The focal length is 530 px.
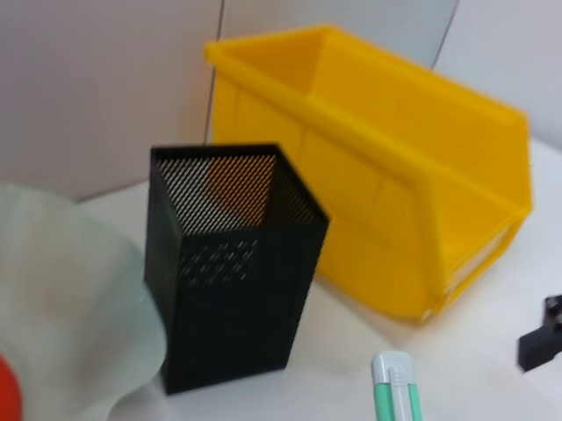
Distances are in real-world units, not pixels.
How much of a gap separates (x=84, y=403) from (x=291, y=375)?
11.4 cm

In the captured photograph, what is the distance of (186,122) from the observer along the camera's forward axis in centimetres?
43.4

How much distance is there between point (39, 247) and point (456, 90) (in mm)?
299

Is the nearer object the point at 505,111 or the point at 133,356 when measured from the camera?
the point at 133,356

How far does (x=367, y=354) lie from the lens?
1.092 ft

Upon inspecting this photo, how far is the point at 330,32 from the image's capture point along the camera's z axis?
0.446 metres

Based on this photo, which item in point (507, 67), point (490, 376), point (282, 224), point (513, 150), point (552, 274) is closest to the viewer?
point (282, 224)

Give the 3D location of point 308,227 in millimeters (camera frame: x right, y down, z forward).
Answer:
(16, 7, 245)

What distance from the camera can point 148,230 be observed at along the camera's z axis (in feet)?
0.943

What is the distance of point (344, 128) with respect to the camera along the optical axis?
31.0 cm

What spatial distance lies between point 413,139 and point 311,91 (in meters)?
0.102

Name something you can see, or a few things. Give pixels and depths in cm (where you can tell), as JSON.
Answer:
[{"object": "black mesh pen holder", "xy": [233, 271]}, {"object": "yellow trash can", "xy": [394, 175], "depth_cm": 30.1}, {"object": "slim green art knife", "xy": [394, 389]}]

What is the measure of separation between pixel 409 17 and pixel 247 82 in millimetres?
337

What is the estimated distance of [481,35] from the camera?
674 millimetres

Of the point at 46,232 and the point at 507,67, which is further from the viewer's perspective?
the point at 507,67

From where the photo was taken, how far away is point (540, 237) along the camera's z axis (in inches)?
18.87

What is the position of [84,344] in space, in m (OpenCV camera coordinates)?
(-0.098, 0.068, 0.277)

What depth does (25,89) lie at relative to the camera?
32.2 cm
